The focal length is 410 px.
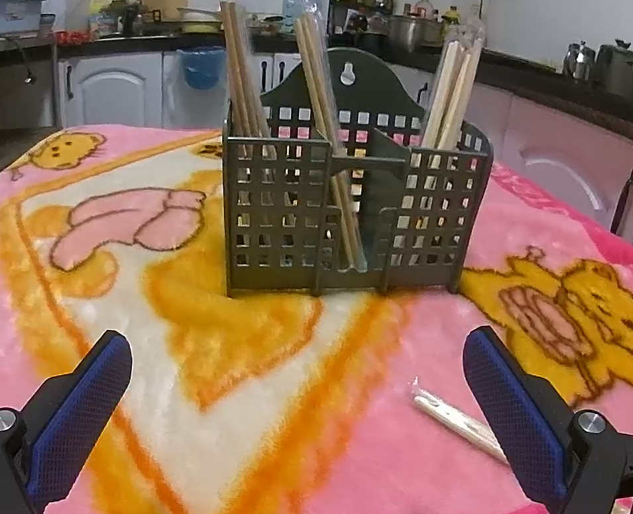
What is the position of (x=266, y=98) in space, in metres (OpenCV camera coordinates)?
(-0.036, -0.115, 0.280)

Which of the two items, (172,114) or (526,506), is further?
(172,114)

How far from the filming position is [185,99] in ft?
4.49

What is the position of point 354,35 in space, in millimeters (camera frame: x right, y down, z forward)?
(184, -997, 1652)

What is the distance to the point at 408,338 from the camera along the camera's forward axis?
0.25 m

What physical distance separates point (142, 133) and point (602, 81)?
112.9 centimetres

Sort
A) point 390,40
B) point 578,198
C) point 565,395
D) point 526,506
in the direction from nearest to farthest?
point 526,506, point 565,395, point 578,198, point 390,40

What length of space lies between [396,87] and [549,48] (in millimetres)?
1352

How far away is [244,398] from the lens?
196 mm

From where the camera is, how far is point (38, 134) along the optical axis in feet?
3.89

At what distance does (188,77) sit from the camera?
1.27 m

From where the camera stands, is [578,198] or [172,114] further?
[172,114]

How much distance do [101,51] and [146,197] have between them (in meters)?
1.22

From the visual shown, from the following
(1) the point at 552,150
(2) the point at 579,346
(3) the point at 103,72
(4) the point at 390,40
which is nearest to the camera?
(2) the point at 579,346

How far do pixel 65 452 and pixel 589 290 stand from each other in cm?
39.2

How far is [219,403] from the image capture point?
19.1 centimetres

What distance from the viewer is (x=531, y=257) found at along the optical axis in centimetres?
36.1

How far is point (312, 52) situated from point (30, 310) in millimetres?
265

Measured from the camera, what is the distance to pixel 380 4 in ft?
5.63

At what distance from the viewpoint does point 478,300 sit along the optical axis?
0.961 feet

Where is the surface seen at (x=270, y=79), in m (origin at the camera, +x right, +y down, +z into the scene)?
(-0.162, -0.647, 1.385)

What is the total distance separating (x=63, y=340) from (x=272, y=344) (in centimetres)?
12.8

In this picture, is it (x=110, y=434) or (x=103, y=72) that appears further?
(x=103, y=72)
